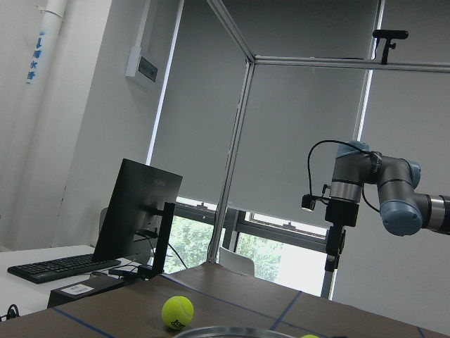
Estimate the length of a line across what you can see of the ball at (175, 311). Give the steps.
True size: about 6.8 cm
Endpoints: (163, 305), (191, 319)
Size in the image = sqrt((191 - 163)^2 + (319 - 305)^2) = 31 px
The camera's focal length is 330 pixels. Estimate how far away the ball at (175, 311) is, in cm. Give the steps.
Depth = focal length * true size / size in the image = 330 * 6.8 / 31 = 72.4 cm
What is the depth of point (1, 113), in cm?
213.7
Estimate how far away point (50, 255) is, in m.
1.32
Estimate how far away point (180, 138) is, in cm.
291.4
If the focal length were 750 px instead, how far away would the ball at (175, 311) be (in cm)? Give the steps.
Depth = focal length * true size / size in the image = 750 * 6.8 / 31 = 164.5 cm
